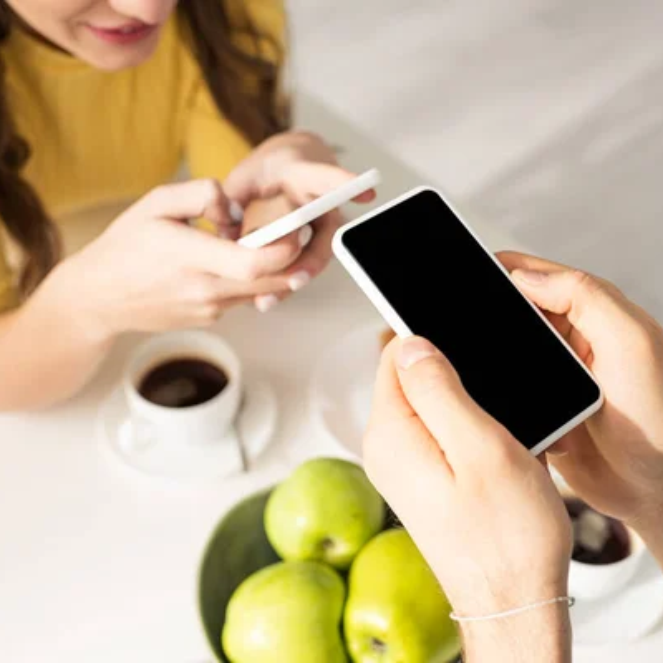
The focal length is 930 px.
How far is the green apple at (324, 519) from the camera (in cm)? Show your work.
Edge pixels: (263, 514), (385, 514)
Physical span ≈ 8.6 cm
Apparent span = 385 - 263 = 122 px
Depth = focal length × physical span / apparent span = 930 × 8.6 / 122 = 65.6 cm
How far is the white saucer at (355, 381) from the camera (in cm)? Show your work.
Edge pixels: (378, 319), (343, 449)
Physical span ≈ 12.6 cm
Apparent span = √((378 - 343)² + (449 - 319)²) = 135 px
Depth = focal length × physical span / apparent span = 930 × 12.6 / 135 = 86.8 cm
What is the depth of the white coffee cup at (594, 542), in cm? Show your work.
Edge pixels: (557, 472), (577, 599)
Physical span ≈ 9.7 cm
Apparent span = √((577 - 557)² + (599 - 472)²) = 129 px
Depth = focal length × physical span / apparent span = 930 × 9.7 / 129 = 69.9 cm
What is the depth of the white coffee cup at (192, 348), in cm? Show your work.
Edge pixels: (123, 386), (242, 386)
Physical span ≈ 10.3 cm
Apparent span = 242 - 123 = 119 px
Depth = focal length × physical span / apparent span = 930 × 10.3 / 119 = 80.5 cm
